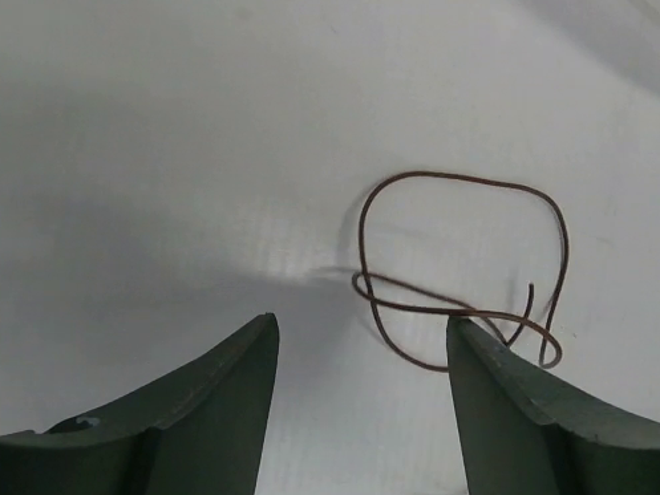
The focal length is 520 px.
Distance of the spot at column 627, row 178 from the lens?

approx. 22.6 cm

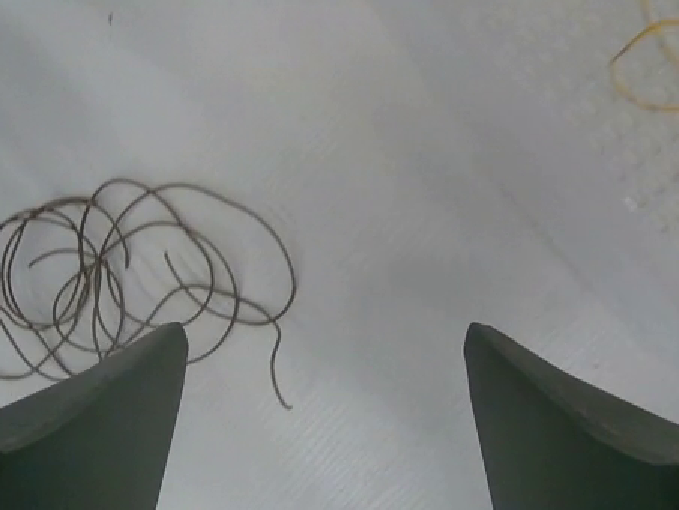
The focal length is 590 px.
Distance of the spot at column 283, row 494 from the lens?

approx. 31.9 cm

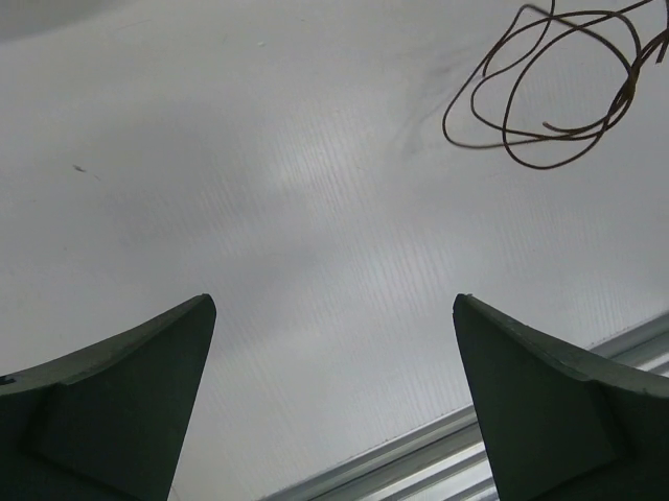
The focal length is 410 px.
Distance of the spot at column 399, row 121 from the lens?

approx. 27.9 cm

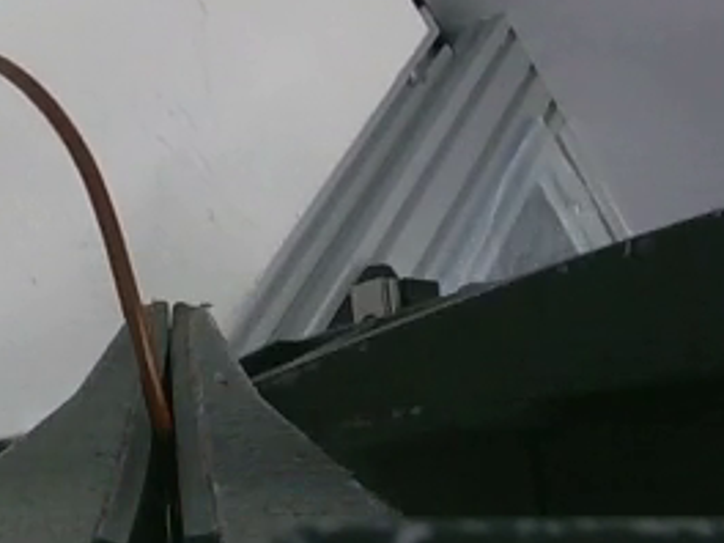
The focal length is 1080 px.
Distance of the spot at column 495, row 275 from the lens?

approx. 66.6 cm

